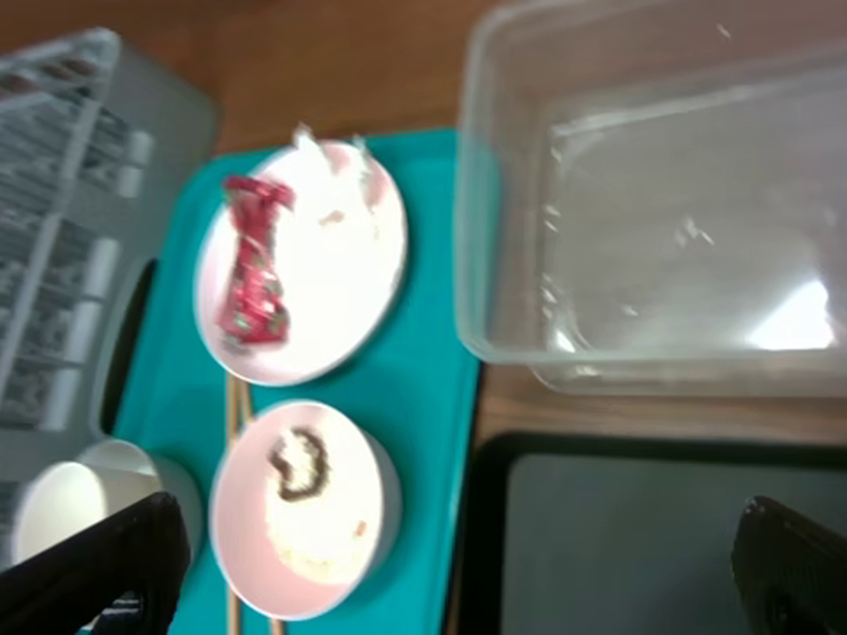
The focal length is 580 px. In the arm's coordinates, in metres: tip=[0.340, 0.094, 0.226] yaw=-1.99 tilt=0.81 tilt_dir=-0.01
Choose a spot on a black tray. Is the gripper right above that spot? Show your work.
Black tray: pixel (600, 514)
Spot straight below the gripper: (632, 501)
Error right in the picture ≈ -0.017 m
Error up in the picture ≈ -0.006 m
Picture right, in the arm's axes = (cos(yaw), sin(yaw)) = (cos(-1.99), sin(-1.99)) = (-0.407, -0.913)
Picture up, in the arm's axes = (-sin(yaw), cos(yaw)) = (0.913, -0.407)
Move = error right × picture right + error up × picture up = -0.017 × (-0.407, -0.913) + (-0.006) × (0.913, -0.407) = (0.001, 0.018) m
Target = tip + move = (0.340, 0.094) + (0.001, 0.018) = (0.341, 0.112) m
Length of the move = √(0.001² + 0.018²) = 0.018 m
Lined up (within 0.02 m)? 0.018 < 0.02, so yes
